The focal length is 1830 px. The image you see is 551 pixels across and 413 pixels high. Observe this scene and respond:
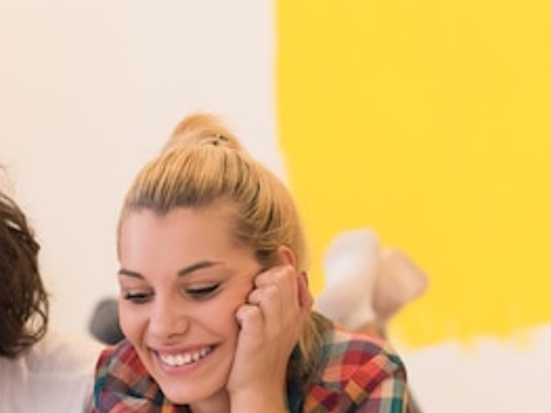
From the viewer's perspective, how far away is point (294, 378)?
1816 mm

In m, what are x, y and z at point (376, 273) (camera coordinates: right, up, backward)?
(0.16, -0.11, -3.00)

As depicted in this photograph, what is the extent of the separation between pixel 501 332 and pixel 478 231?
0.20 m

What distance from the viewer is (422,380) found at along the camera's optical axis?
3482 mm

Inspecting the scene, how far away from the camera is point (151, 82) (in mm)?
3618

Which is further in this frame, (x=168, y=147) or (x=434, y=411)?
(x=434, y=411)

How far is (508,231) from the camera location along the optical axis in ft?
11.4

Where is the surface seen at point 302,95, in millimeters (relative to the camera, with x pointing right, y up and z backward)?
(53, 215, -3562)

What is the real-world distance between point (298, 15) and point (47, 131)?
0.54 metres

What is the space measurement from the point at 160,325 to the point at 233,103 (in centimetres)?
191

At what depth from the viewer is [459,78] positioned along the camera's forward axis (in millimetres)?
3515

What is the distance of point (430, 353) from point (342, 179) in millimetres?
372

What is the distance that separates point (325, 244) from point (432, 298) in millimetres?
228

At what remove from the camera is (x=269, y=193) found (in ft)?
5.94

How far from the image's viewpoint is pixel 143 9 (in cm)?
364

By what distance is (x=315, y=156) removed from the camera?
139 inches

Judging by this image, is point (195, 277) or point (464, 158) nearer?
point (195, 277)

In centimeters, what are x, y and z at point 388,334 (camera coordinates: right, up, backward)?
(21, -24, -348)

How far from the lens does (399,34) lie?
3.54 metres

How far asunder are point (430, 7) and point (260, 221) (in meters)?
1.83

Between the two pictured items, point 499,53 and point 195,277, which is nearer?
point 195,277
